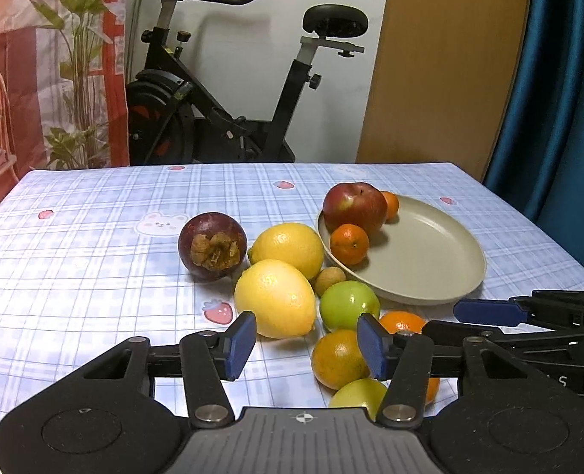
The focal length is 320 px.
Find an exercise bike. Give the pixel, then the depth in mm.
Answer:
(289,106), 992 mm

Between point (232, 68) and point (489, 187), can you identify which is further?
point (232, 68)

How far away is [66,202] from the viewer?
1.217ft

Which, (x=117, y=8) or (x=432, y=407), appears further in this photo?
(x=117, y=8)

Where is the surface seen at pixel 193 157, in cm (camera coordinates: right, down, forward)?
(-39.4, -31.7, 121.4)

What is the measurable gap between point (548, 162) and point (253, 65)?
1.129 meters

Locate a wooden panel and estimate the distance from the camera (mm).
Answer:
(447, 62), 539 mm

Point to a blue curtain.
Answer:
(580,104)

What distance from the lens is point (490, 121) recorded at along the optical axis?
577 mm

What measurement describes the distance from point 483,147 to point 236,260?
635 millimetres

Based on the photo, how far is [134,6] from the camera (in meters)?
1.076

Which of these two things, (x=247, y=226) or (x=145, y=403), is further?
(x=247, y=226)

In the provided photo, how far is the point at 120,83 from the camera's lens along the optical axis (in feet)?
3.028

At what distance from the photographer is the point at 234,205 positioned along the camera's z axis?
398mm

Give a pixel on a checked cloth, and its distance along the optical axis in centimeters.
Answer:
(97, 232), 32.4 centimeters

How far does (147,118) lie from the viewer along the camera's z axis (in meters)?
1.098

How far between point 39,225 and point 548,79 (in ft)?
3.057

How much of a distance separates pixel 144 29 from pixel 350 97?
40.26 inches

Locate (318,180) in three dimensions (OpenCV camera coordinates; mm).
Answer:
(39, -85, 481)

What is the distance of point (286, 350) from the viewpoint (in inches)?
9.20

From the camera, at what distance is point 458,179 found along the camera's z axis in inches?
22.36
